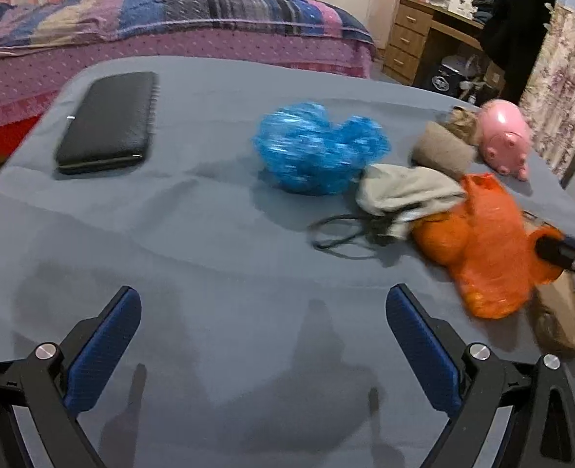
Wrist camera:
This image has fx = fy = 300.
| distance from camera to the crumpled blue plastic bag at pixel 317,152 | 18.4 centimetres |
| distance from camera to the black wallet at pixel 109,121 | 20.5 centimetres |
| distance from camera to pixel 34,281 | 12.3 centimetres |
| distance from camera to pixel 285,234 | 18.1 centimetres |
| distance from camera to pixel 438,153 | 23.9 centimetres |
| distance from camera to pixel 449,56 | 184.3 centimetres |
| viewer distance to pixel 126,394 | 10.5 centimetres |
